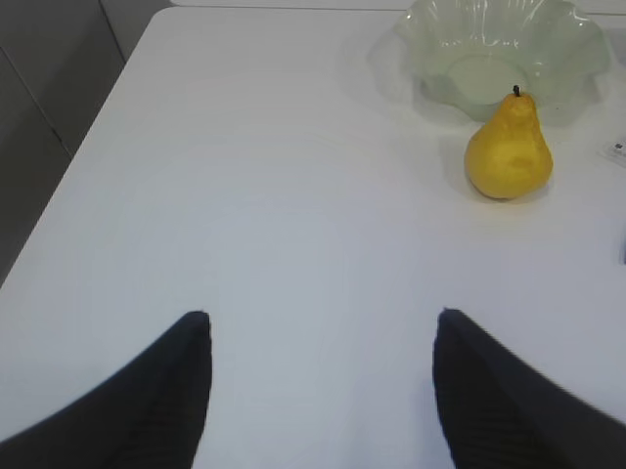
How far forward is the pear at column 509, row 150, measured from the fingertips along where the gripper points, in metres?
It's 0.286 metres.
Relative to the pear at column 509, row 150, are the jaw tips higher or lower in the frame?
The jaw tips are lower in the frame.
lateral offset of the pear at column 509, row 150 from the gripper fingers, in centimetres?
Approximately 15.5 centimetres to the right.
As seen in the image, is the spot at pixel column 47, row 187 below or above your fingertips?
In the image, the spot at pixel column 47, row 187 is above the fingertips.
